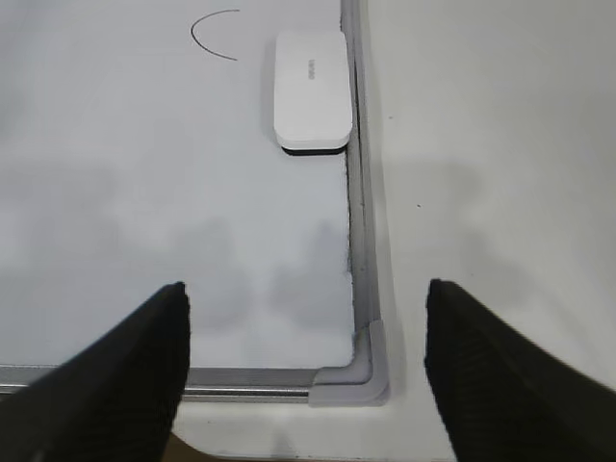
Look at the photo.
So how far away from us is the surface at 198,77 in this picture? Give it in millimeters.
That's 427 millimeters.
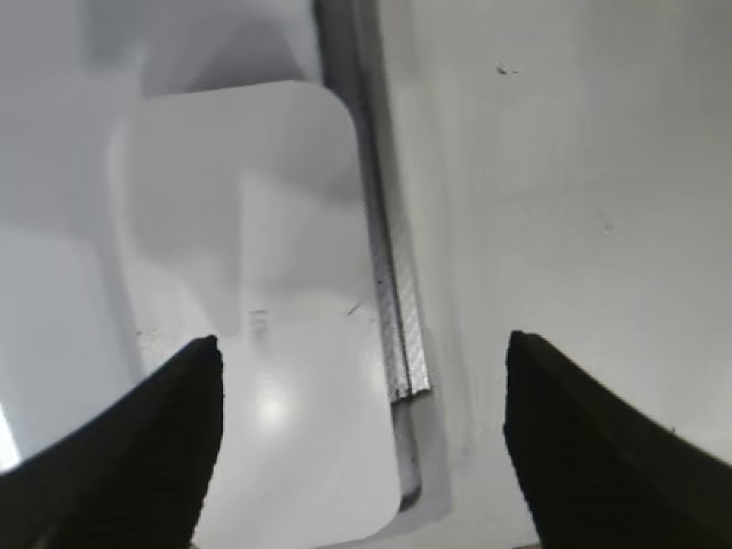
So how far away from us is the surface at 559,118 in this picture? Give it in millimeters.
That's 179 millimeters.
